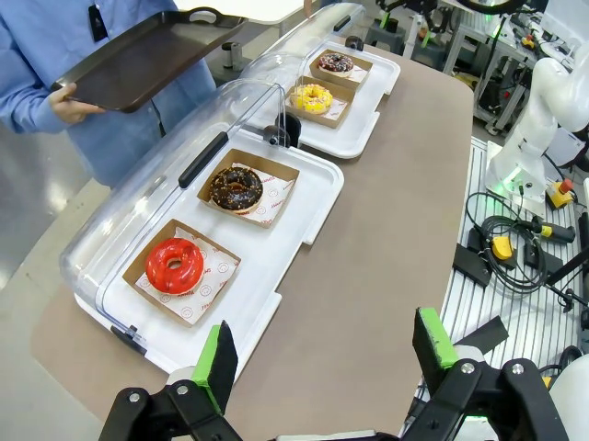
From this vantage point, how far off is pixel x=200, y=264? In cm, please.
Maybe 49.1 cm.
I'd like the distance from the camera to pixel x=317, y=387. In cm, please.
I'd say 43.6 cm.
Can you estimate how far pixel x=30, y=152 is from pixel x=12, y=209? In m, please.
~0.497 m
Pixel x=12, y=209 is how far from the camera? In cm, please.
That's 153.4 cm.
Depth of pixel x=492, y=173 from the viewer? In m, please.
That's 0.881 m.
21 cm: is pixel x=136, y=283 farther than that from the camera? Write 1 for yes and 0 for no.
1
